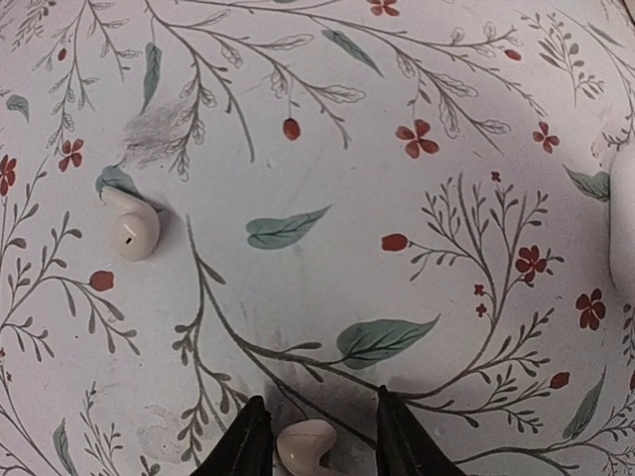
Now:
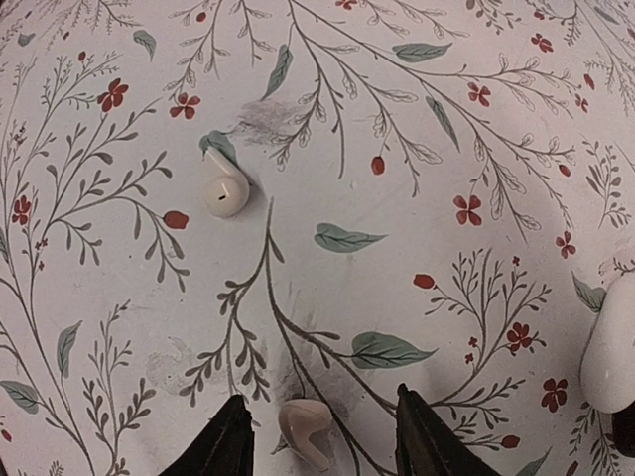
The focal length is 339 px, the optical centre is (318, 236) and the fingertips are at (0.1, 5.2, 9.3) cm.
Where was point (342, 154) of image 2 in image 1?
[246, 133]
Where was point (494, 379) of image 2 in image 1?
[519, 321]
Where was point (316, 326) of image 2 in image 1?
[288, 342]
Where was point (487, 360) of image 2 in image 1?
[503, 304]
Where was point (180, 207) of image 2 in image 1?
[100, 266]
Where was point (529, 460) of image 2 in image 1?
[586, 390]
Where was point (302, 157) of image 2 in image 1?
[203, 155]
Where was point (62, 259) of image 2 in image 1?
[22, 363]
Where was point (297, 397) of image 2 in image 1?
[295, 424]
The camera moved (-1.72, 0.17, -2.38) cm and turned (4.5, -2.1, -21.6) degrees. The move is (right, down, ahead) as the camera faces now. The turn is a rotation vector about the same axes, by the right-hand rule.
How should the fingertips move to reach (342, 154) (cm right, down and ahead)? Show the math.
Match in image 1: (246, 133)
Lens distortion: small
Without the rotation = (246, 133) rotated by (-4.5, 2.1, 21.6) degrees = (297, 145)
Disparity in x = 297 − 342 = -45 px
Pixels from centre = 297 − 318 = -21 px
Depth = (focal length × move right − pixels from centre × move ahead) / disparity = (339 × (-1.72) − (-21) × (-2.38)) / (-45) = (-583.08 − 49.98) / (-45) = -633.06 / (-45) = 14.1 cm
Right of the camera = (x − centre x) × depth / focal length = (342 − 318) × 14.1 / 339 = 1.0 cm
Down from the camera = (y − centre y) × depth / focal length = (154 − 236) × 14.1 / 339 = -3.4 cm
From the fingertips = (right, down, depth) − fingertips = (1.0, -3.4, 14.1) − (0.1, 5.2, 9.3) = (0.9, -8.6, 4.8) cm
Would the fingertips close on that exact spot? no
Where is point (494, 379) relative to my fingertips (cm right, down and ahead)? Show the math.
Match in image 1: (519, 321)
Lens distortion: significant, but it mostly cancels in the depth
Without the rotation = (519, 321) rotated by (-4.5, 2.1, 21.6) degrees = (489, 426)
Disparity in y = 426 − 379 = 47 px
Pixels from centre = 426 − 236 = 190 px
Depth = (focal length × move down − pixels from centre × move ahead) / disparity = (339 × 0.17 − 190 × (-2.38)) / 47 = (57.63 − (-452.2)) / 47 = 509.83 / 47 = 10.8 cm
Right of the camera ≈ 6.6 cm
Down from the camera ≈ 5.4 cm
From the fingertips = (right, down, depth) − fingertips = (6.6, 5.4, 10.8) − (0.1, 5.2, 9.3) = (6.5, 0.2, 1.5) cm
Would the fingertips close on that exact spot? no
